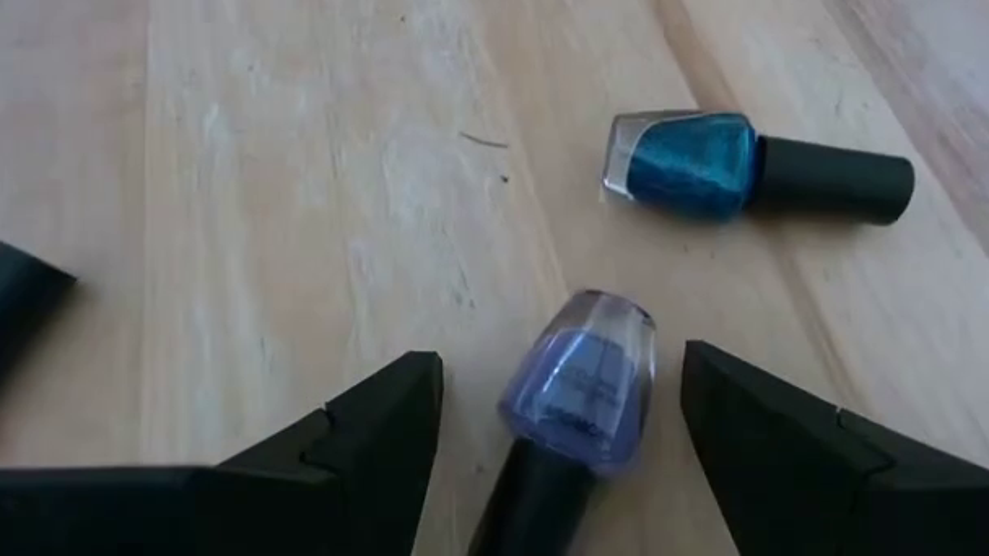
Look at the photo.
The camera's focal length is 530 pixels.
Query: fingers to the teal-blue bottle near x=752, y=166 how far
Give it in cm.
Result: Close to 5.6 cm.
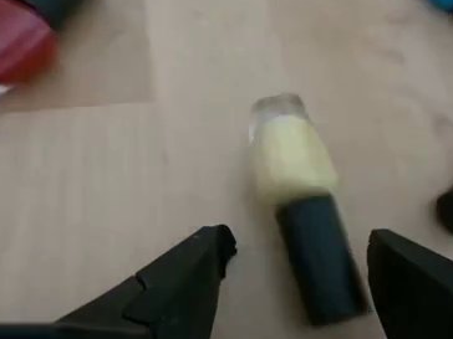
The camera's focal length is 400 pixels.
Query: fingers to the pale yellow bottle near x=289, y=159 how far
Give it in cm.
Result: Close to 2.3 cm.
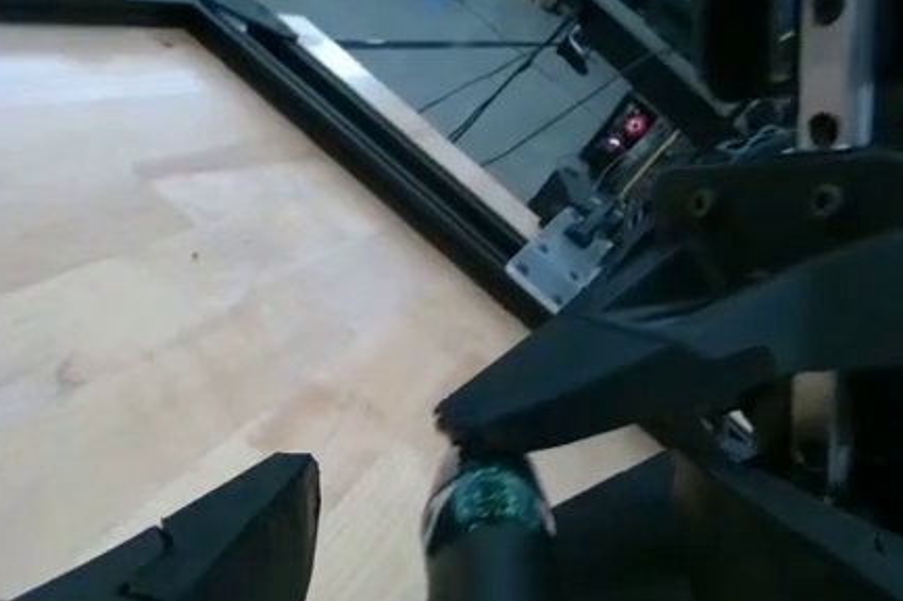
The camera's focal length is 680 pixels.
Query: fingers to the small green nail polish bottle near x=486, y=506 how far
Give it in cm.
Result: Close to 2.1 cm.
